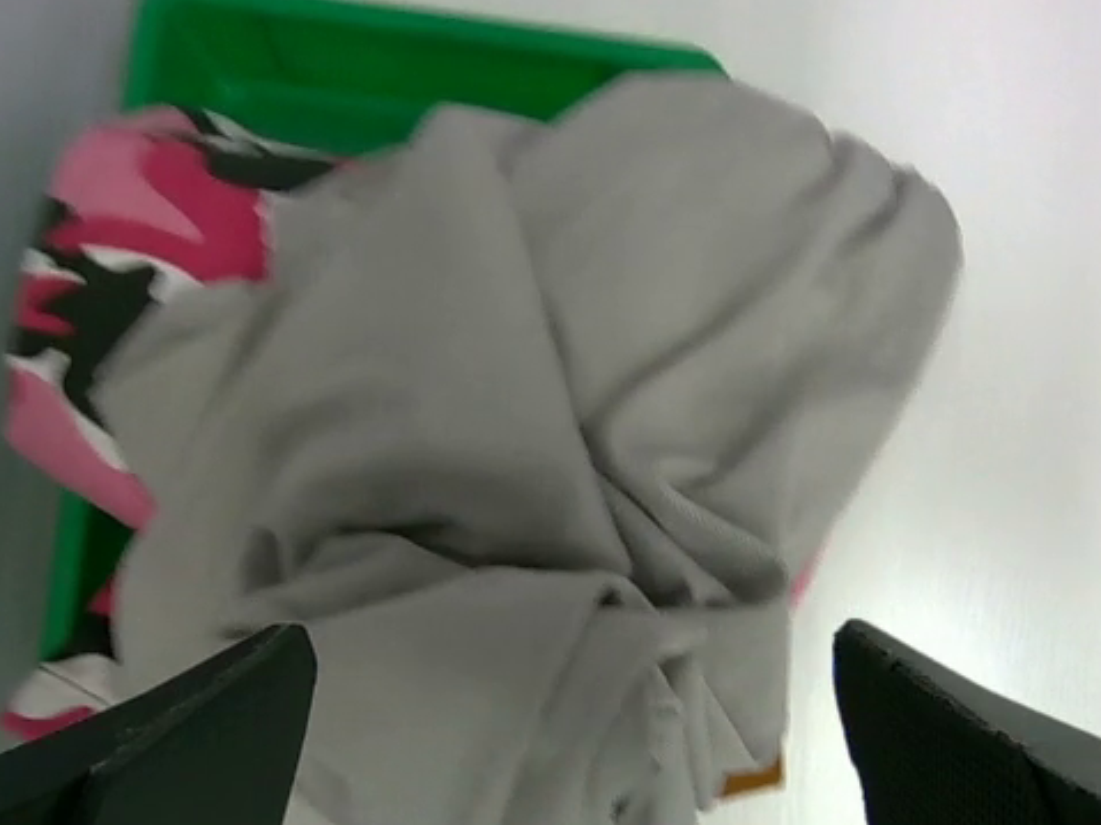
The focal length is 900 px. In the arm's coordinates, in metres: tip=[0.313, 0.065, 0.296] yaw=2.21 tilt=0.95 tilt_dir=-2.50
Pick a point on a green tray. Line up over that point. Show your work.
Green tray: pixel (389, 56)
Going straight down, the gripper lands at: (566, 633)
Error right in the image ≈ -0.077 m
Error up in the image ≈ 0.240 m
Image right, in the arm's axes = (cos(yaw), sin(yaw)) = (cos(2.21), sin(2.21)) = (-0.597, 0.803)
Image up, in the arm's axes = (-sin(yaw), cos(yaw)) = (-0.803, -0.597)
Move = error right × image right + error up × image up = -0.077 × (-0.597, 0.803) + 0.240 × (-0.803, -0.597) = (-0.147, -0.205) m
New position = tip + move = (0.313, 0.065) + (-0.147, -0.205) = (0.166, -0.140) m
Distance to move = √((-0.147)² + (-0.205)²) = 0.252 m
Lined up to begin with (within 0.02 m)? 0.252 ≥ 0.02, so no
